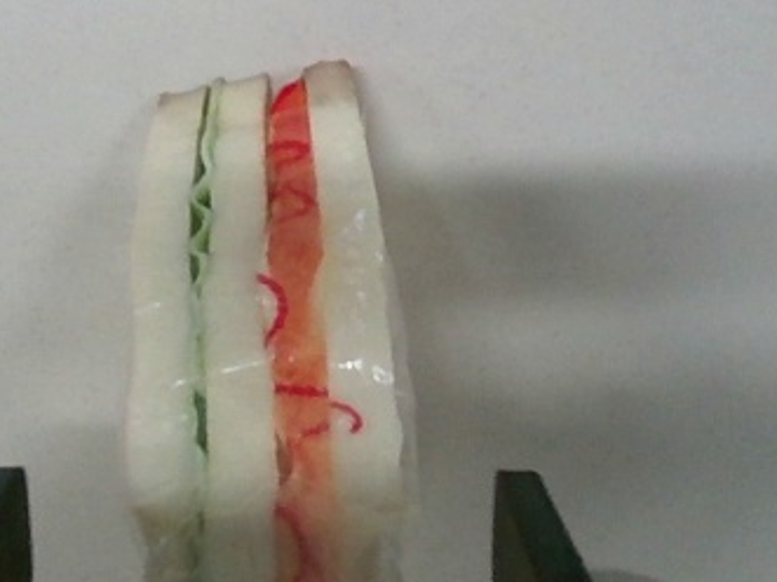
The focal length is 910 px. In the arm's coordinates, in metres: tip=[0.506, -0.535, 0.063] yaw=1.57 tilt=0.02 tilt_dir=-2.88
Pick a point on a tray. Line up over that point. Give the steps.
Tray: at (752, 48)
Going straight down, the gripper lands at: (267, 493)
Offset right in the picture: about 0.113 m
Offset up in the picture: about 0.080 m
Picture right, in the arm's axes = (cos(yaw), sin(yaw)) = (cos(1.57), sin(1.57)) = (0.001, 1.000)
Picture up, in the arm's axes = (-sin(yaw), cos(yaw)) = (-1.000, 0.001)
Move = offset right * picture right + offset up * picture up = 0.113 * (0.001, 1.000) + 0.080 * (-1.000, 0.001) = (-0.080, 0.113) m
Goal = tip + move = (0.506, -0.535) + (-0.080, 0.113) = (0.426, -0.422) m
Distance to move = sqrt((-0.080)^2 + 0.113^2) = 0.138 m
Lined up to begin with (within 0.02 m)? 0.138 >= 0.02, so no
